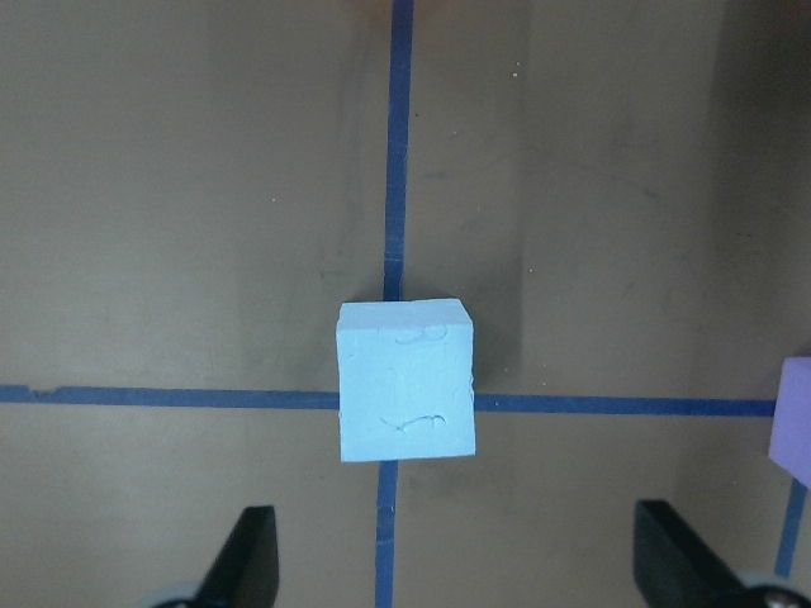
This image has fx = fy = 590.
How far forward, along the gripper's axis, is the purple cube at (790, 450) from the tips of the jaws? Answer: 15.0 centimetres.
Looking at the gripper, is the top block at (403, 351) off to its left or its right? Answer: Left.
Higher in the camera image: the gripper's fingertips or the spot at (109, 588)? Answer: The gripper's fingertips.
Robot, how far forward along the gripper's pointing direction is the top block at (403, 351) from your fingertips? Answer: 9.4 centimetres.
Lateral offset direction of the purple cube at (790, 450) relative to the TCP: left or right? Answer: Right.
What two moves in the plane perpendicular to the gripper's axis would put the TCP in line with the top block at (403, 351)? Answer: 1.4 centimetres to the left, then 2.7 centimetres up.
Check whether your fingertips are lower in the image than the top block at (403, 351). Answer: Yes.
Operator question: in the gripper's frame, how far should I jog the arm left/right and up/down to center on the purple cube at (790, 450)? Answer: 19.1 centimetres to the right, then 3.7 centimetres down.
